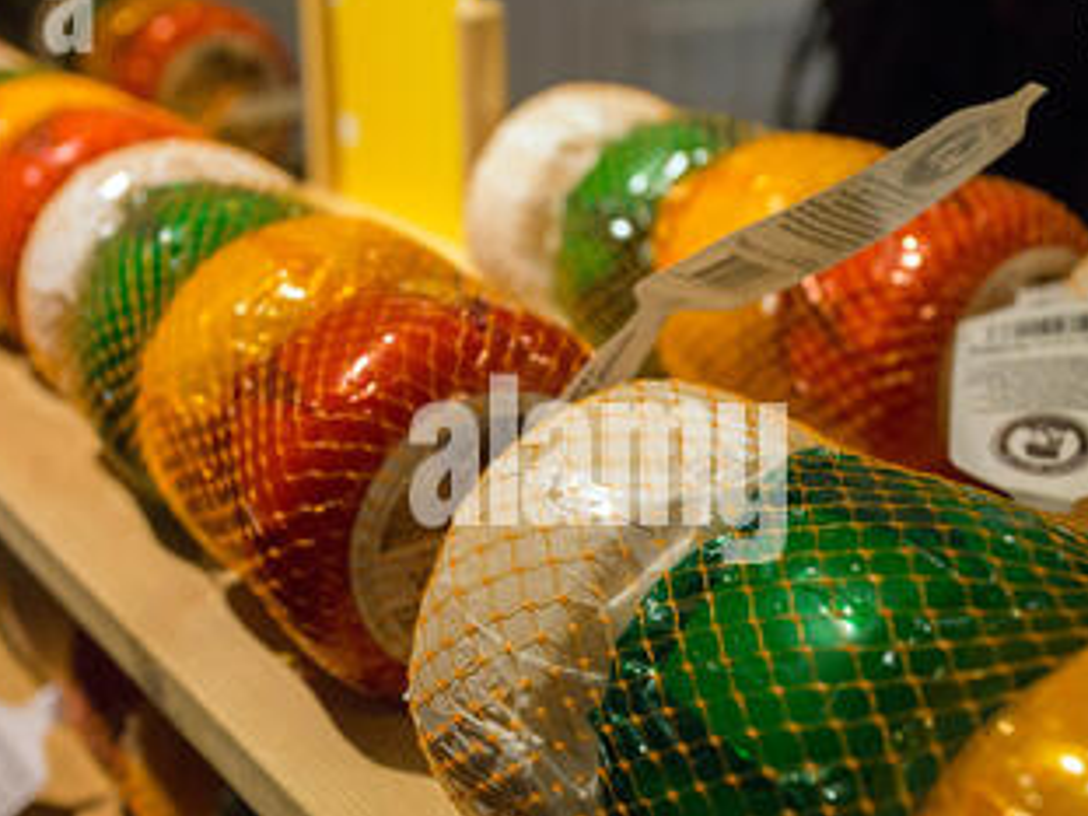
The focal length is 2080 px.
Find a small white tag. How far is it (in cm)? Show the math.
Position in the image: (813, 232)
Edge pixels: (564, 393), (1044, 92)
Span in the image = √((1044 - 564)² + (393 - 92)²) = 567 px
Actual span ≈ 9.5 cm
Depth = focal length × actual span / span in the image = 2080 × 9.5 / 567 = 34.9 cm
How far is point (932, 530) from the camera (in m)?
0.318
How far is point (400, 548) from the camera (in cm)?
39.3
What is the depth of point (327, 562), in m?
0.386
